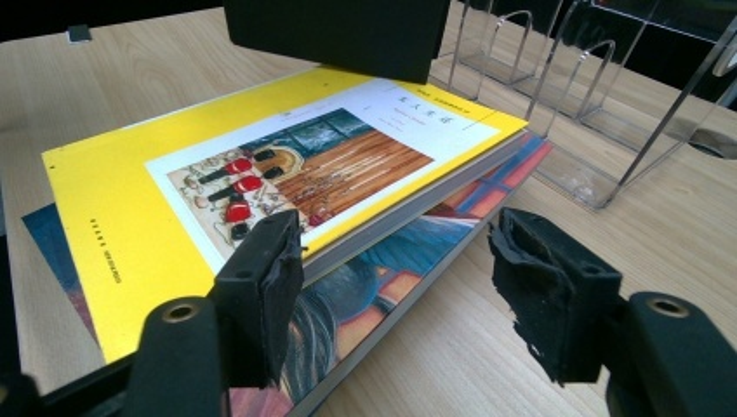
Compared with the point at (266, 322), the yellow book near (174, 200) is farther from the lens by 10 cm.
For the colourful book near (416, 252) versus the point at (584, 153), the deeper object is the point at (584, 153).
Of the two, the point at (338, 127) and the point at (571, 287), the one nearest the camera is the point at (571, 287).
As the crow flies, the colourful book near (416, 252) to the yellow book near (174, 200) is 11 cm.
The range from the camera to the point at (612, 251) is 25 cm.
